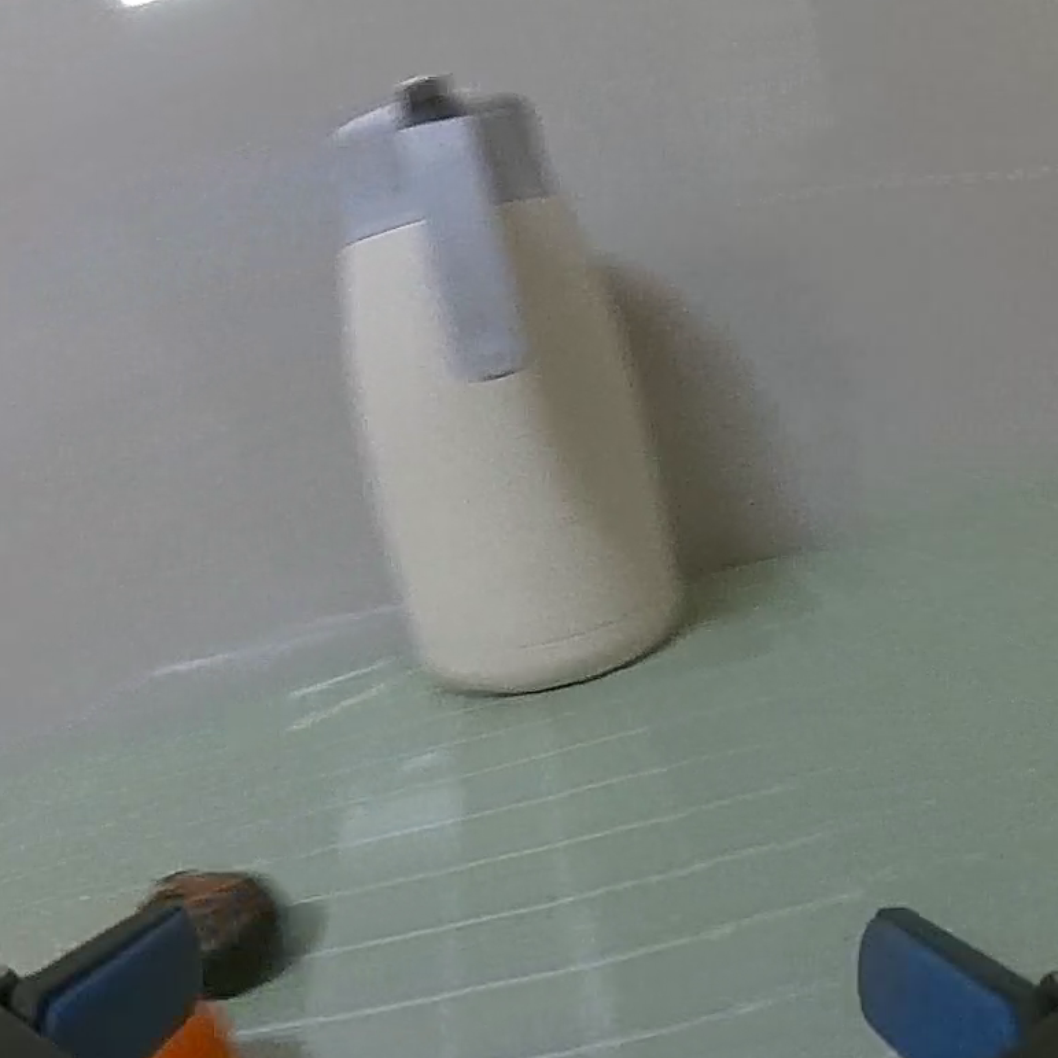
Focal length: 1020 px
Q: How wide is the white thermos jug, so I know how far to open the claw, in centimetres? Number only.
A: 12.1
